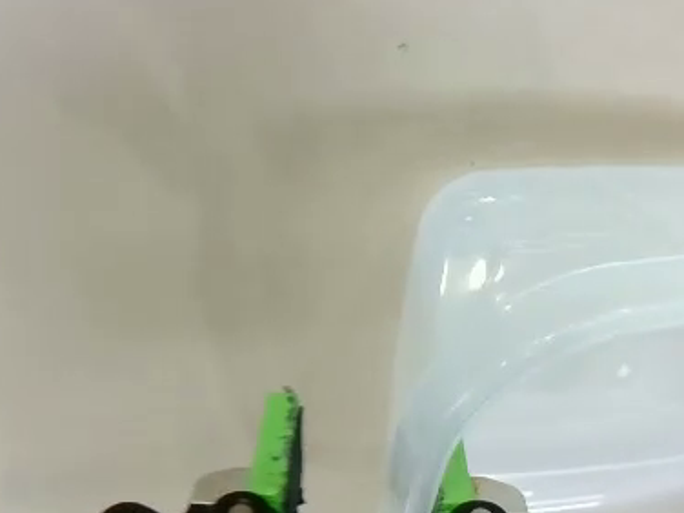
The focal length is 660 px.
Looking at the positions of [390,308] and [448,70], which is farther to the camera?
[390,308]

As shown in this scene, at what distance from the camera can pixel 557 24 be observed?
17.3 cm

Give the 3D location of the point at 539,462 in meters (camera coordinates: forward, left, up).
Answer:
(0.259, -0.083, -0.086)

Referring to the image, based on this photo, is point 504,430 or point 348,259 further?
point 504,430

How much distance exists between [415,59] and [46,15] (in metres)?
0.103

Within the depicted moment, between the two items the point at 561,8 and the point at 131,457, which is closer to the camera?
the point at 561,8

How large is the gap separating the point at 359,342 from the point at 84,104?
0.385 feet

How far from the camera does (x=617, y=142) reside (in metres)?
0.192

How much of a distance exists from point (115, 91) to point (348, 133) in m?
0.067

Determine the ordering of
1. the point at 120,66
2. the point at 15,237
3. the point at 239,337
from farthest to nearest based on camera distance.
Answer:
1. the point at 239,337
2. the point at 15,237
3. the point at 120,66

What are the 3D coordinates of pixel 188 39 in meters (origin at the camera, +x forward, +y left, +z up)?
(0.168, 0.041, 0.059)

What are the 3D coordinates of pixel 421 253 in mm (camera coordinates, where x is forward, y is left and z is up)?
(206, -25, 1)

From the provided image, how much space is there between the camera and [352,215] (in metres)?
0.198

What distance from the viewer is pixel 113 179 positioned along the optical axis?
18.7 cm

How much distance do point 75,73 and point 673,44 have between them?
0.577 ft

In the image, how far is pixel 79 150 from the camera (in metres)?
0.181

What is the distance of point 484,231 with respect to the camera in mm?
203

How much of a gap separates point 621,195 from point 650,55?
4.7 cm

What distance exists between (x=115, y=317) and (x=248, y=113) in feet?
0.274

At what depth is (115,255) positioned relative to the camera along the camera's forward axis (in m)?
0.199

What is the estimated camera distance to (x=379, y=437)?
0.246 metres

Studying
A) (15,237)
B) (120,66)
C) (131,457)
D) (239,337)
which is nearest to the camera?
(120,66)

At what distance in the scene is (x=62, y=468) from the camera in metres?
0.245
